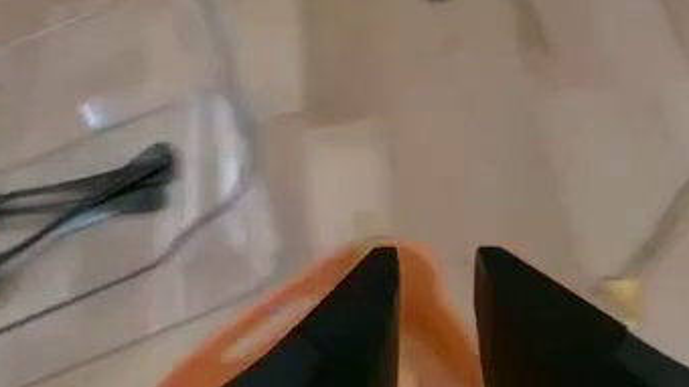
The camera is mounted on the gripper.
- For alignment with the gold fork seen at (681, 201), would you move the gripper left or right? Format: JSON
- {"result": "right"}
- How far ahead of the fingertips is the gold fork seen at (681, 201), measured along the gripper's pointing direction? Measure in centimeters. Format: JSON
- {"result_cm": 22}
